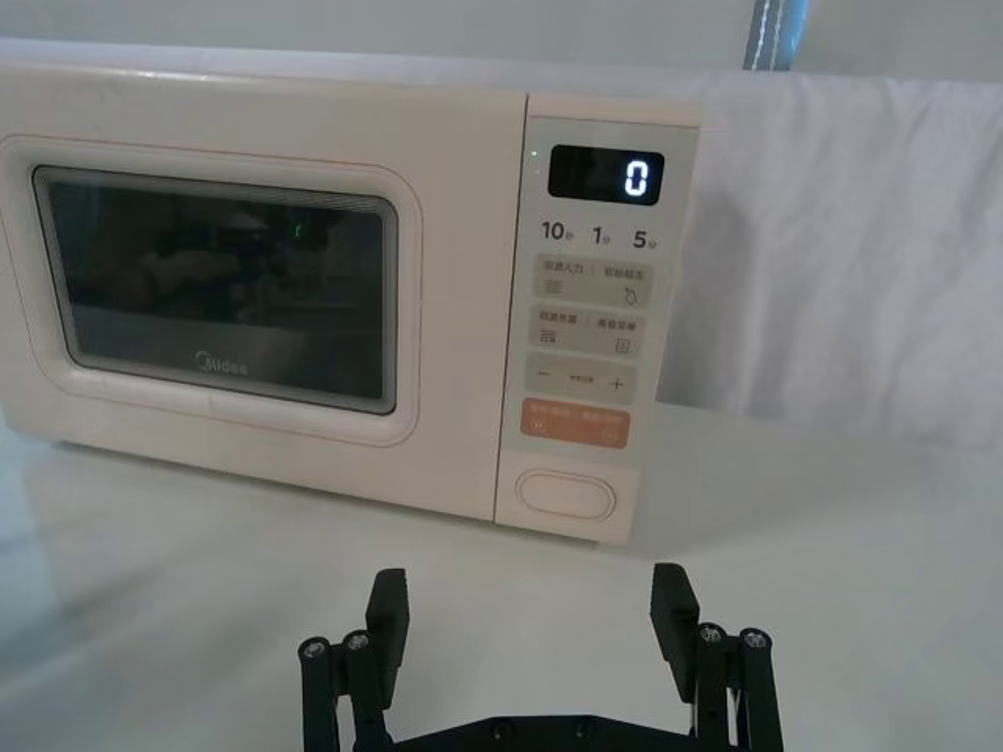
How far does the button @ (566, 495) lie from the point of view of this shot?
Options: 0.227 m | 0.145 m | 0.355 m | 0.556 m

0.355 m

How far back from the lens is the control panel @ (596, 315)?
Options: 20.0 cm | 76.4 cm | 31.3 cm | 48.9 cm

31.3 cm

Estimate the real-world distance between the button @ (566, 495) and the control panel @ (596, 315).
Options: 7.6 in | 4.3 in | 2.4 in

4.3 in

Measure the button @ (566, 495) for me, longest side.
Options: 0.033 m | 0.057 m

0.057 m

